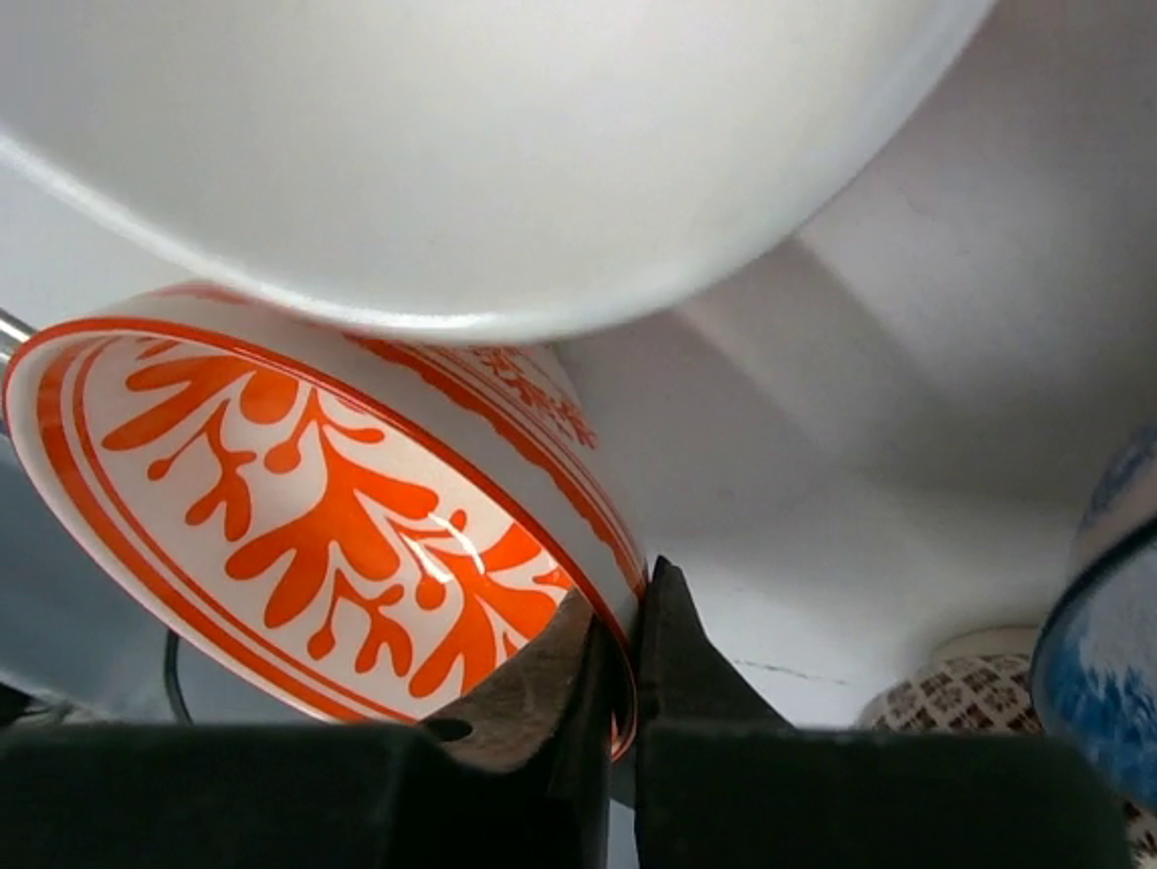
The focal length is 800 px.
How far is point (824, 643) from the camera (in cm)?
23.4
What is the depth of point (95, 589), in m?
0.37
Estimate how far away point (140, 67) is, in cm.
8.8
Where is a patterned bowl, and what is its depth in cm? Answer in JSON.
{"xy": [360, 516], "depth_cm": 17.5}
